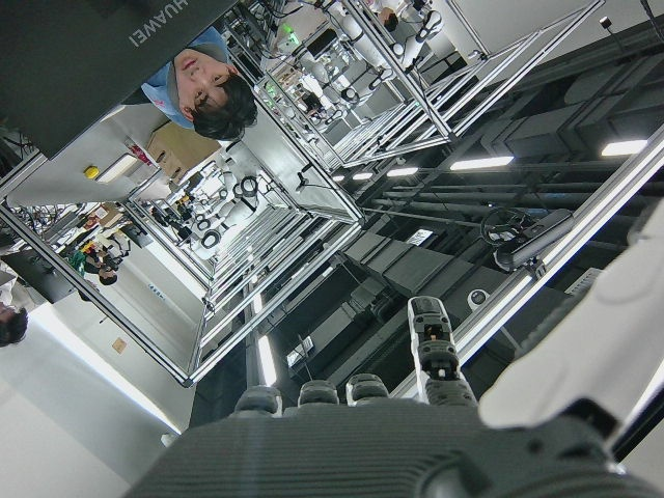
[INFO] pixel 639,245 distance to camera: 0.068 meters
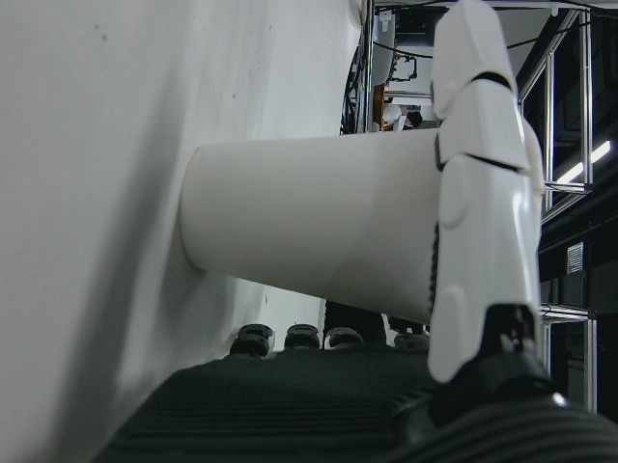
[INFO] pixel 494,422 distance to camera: 0.065 meters
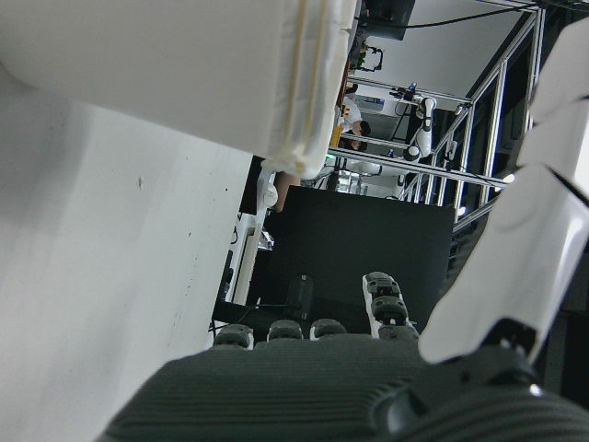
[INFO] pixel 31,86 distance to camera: 0.170 meters
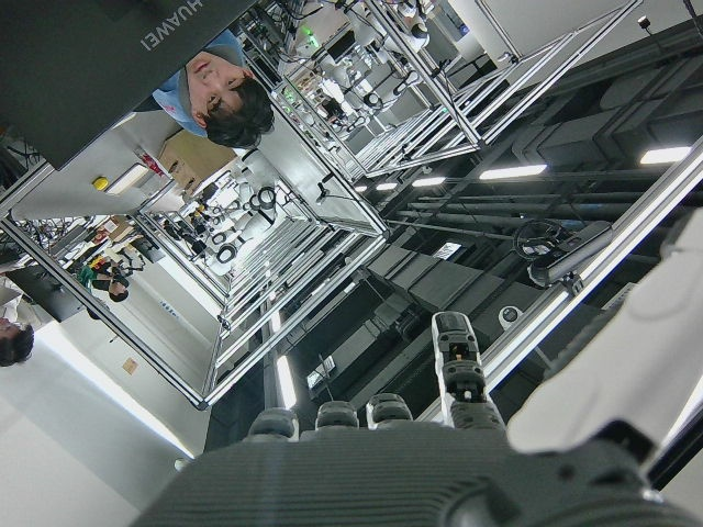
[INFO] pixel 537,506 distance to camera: 0.067 meters
